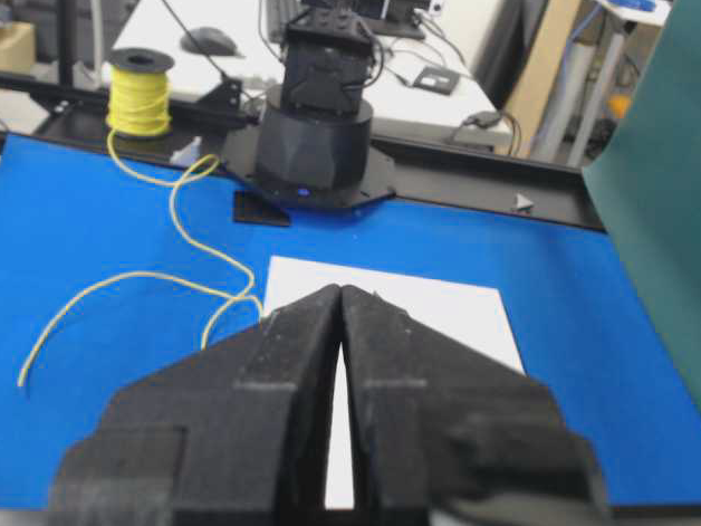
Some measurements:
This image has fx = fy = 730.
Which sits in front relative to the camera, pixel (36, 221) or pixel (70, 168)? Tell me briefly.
Out of pixel (36, 221) and pixel (70, 168), closest to the camera is pixel (36, 221).

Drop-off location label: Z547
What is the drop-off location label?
Z547

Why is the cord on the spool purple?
It isn't purple; the cord is yellow.

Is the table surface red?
No, it's blue.

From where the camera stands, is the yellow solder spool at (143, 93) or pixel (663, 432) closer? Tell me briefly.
Of the yellow solder spool at (143, 93) and pixel (663, 432), the shallower in depth is pixel (663, 432).

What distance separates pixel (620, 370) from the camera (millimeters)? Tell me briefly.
Along the camera's viewing axis, pixel (620, 370) is 630 millimetres out.

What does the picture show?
A dark gripper reaches over a blue work surface with a white rectangle, a spool of yellow cord partly unwound, and a black robot base at the back.

